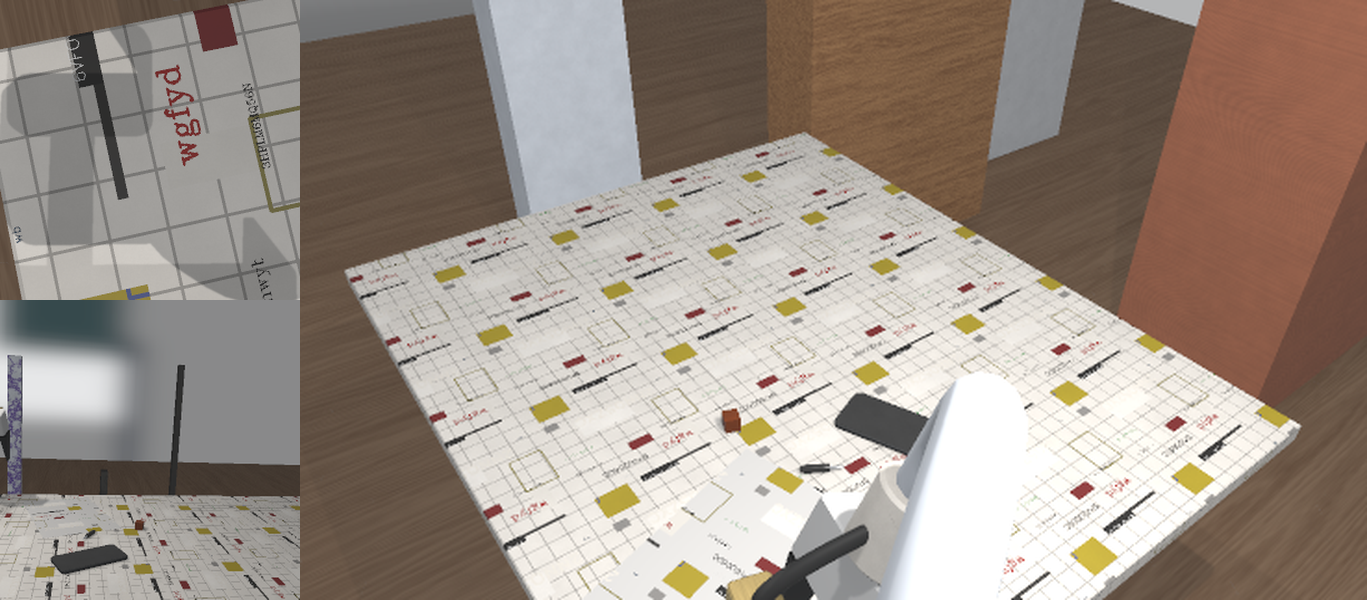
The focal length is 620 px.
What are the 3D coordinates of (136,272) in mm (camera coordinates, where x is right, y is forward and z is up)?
(-6, 262, -52)

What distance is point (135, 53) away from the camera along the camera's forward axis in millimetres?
272

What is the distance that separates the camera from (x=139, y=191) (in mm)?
266

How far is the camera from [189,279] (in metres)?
0.263

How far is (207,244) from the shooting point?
0.869 ft

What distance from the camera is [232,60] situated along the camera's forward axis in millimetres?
274

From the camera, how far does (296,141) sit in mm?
272

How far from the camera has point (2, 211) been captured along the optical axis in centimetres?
100.7

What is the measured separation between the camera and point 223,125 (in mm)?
271

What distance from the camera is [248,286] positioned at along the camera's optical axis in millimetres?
264
